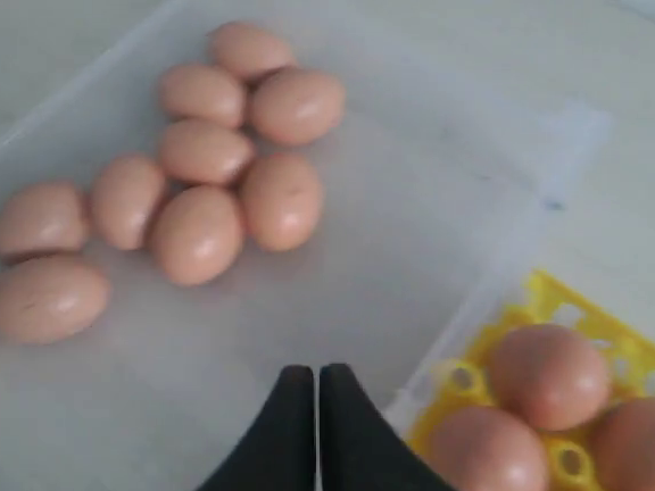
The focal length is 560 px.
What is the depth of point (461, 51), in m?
0.39
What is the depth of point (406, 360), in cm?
29.2
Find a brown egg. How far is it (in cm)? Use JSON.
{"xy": [46, 300], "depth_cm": 26.9}
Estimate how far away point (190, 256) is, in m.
0.28
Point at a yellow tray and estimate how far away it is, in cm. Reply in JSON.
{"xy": [643, 369], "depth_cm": 25.6}
